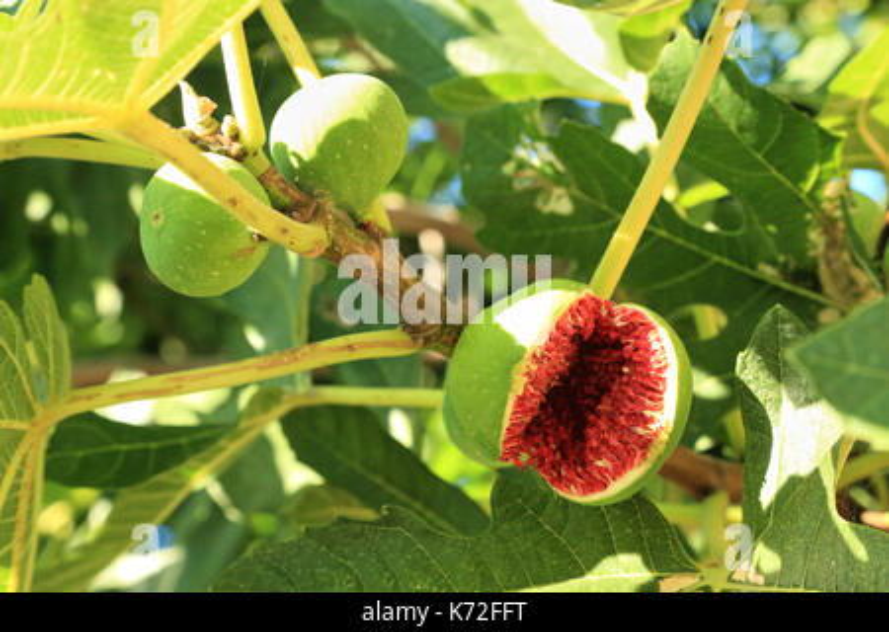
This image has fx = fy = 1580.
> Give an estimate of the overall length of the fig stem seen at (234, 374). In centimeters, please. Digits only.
7.8
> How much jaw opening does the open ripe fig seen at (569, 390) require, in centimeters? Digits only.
4.9
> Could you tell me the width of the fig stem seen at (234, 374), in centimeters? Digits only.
0.5
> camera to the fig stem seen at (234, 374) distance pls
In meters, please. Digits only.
0.317
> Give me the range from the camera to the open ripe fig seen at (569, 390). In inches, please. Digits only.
13.3
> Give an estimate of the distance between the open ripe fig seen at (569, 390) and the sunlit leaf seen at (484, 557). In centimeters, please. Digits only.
4.0
